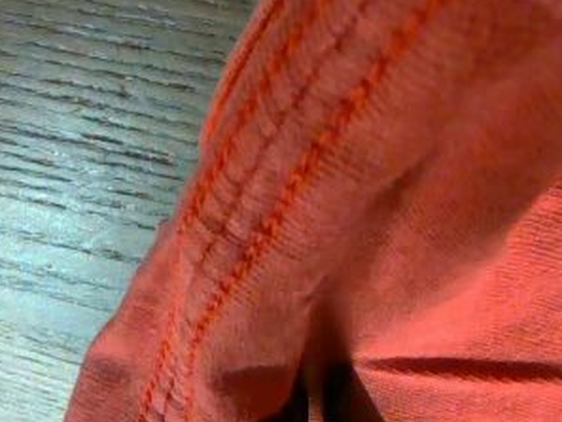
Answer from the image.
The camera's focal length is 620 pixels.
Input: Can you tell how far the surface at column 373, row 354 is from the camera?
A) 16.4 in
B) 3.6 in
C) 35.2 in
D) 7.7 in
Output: B) 3.6 in
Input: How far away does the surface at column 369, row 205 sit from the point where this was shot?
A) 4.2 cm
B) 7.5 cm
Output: B) 7.5 cm
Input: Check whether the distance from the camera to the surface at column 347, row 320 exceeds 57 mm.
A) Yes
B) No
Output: A) Yes
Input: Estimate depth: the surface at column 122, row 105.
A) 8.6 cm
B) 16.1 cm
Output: A) 8.6 cm
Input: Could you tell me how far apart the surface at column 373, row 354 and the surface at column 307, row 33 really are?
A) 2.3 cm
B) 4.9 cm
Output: B) 4.9 cm
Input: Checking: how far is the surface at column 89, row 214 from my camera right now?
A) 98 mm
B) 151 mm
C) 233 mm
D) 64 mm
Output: A) 98 mm
